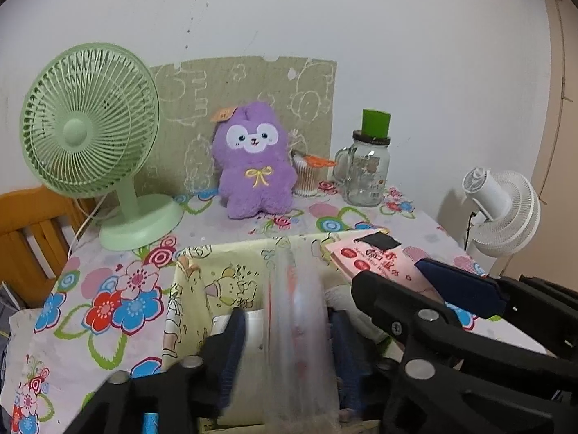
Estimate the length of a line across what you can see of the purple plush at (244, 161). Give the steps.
Actual size: about 11.9 cm
Edges: (219, 166), (287, 154)
Apparent size = sqrt((287 - 219)^2 + (166 - 154)^2) = 69 px
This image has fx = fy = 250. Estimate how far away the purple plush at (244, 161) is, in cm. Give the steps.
Distance = focal length * actual size / apparent size = 250 * 11.9 / 69 = 43.1 cm
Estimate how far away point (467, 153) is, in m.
0.620
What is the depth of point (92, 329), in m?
0.230
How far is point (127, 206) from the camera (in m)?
0.371
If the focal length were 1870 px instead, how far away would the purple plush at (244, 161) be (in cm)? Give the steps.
Distance = focal length * actual size / apparent size = 1870 * 11.9 / 69 = 322.5 cm
